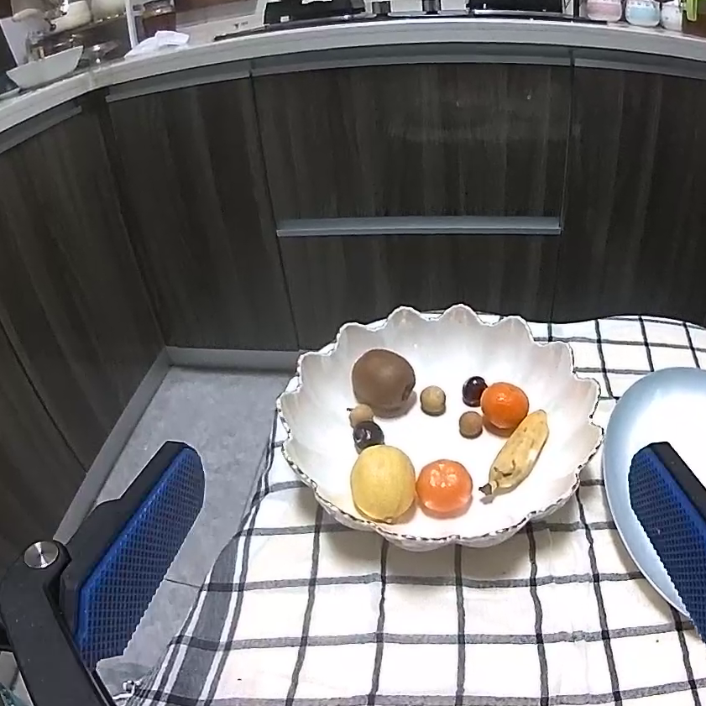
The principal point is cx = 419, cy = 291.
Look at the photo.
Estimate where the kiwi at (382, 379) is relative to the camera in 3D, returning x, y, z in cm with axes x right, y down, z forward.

(-3.3, 7.8, 49.7)

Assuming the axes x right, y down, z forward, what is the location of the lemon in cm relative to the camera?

(-2.7, 13.7, 38.9)

